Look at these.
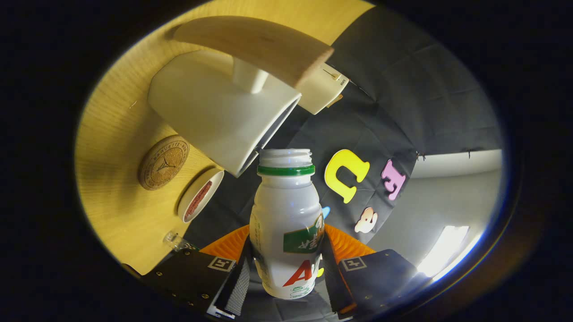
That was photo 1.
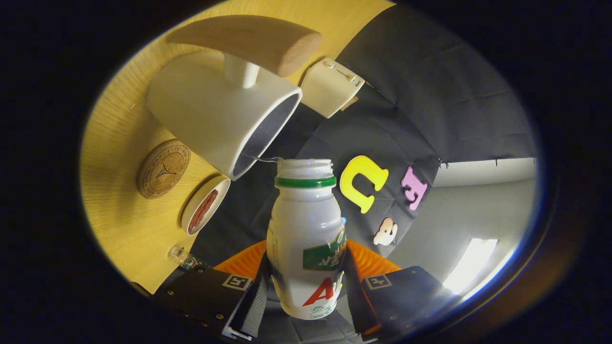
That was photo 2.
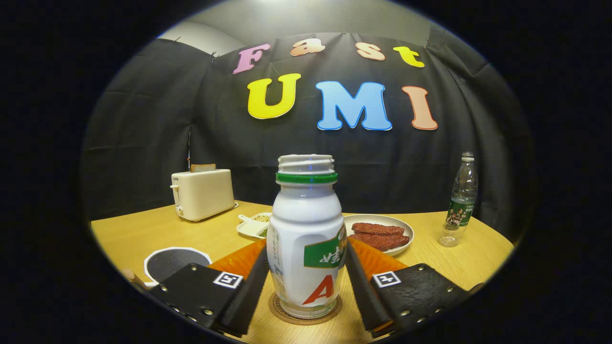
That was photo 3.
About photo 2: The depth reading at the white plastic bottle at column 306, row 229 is 86 mm.
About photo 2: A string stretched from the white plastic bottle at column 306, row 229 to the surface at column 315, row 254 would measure 20 mm.
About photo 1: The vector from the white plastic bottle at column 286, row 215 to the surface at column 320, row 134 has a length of 820 mm.
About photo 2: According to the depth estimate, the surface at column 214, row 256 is 623 mm from the camera.
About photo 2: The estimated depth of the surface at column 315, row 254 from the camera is 85 mm.
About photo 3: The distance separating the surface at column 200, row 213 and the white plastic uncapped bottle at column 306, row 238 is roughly 444 mm.
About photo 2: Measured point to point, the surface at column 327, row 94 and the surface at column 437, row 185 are 1825 mm apart.
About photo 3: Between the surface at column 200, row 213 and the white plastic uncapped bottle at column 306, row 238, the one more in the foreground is the white plastic uncapped bottle at column 306, row 238.
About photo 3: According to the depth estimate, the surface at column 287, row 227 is 95 mm from the camera.
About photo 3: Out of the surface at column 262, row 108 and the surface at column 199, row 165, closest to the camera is the surface at column 199, row 165.
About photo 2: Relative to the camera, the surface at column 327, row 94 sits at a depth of 412 mm.
